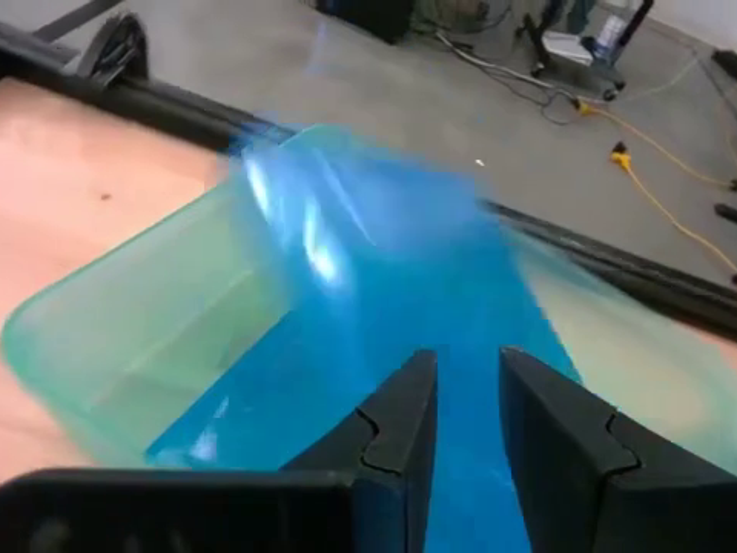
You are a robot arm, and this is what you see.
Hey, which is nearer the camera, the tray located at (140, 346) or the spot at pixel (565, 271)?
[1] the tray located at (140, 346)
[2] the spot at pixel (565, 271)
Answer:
1
